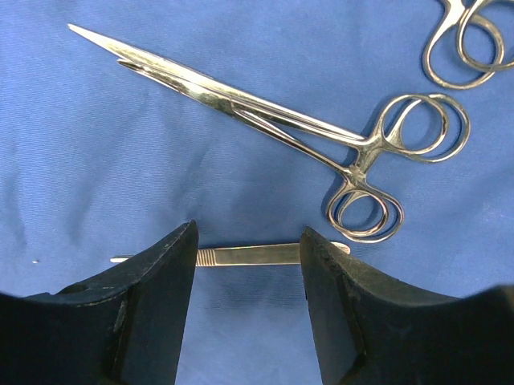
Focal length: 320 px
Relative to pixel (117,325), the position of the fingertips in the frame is higher.
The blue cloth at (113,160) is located 68 millimetres from the end effector's fingertips.
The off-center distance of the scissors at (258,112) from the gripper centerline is 4 millimetres to the right.
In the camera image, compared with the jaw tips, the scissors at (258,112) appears higher.
